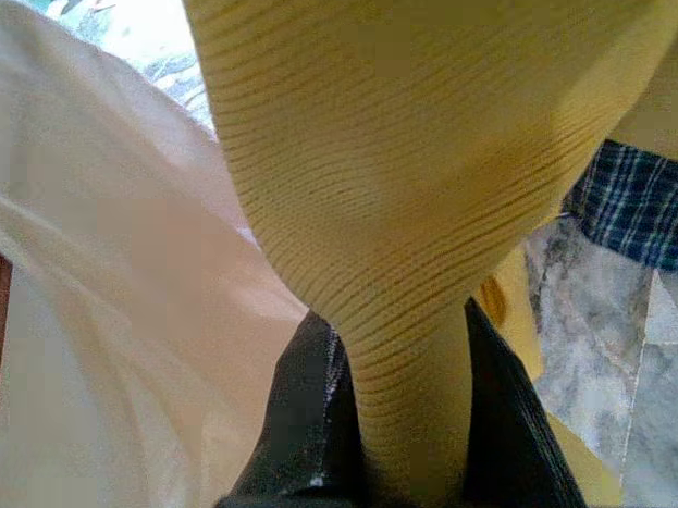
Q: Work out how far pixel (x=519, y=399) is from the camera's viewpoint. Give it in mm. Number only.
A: 61
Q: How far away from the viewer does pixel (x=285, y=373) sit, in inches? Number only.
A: 2.7
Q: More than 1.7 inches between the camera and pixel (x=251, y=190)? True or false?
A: true
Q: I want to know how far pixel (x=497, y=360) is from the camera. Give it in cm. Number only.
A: 6.6
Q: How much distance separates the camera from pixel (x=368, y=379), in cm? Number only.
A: 5.6
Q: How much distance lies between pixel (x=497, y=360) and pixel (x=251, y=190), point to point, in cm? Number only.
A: 4.4
